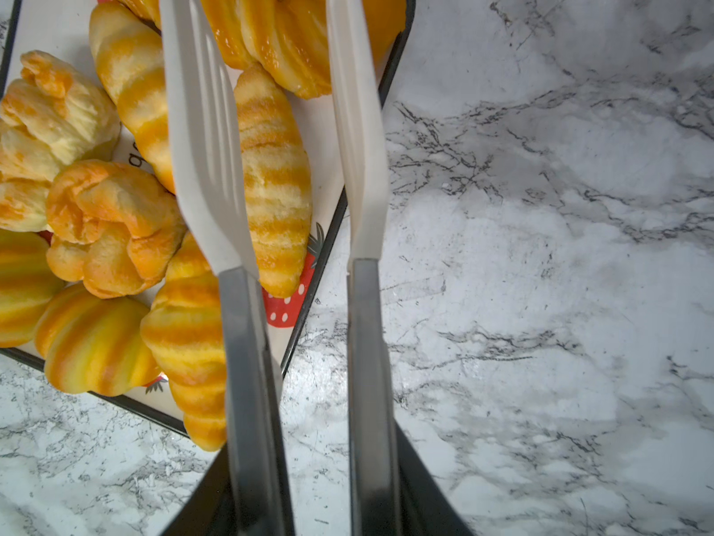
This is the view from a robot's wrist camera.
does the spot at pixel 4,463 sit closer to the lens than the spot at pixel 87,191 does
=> no
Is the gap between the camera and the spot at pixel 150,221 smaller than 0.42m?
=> yes
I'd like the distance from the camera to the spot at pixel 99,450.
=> 0.237m
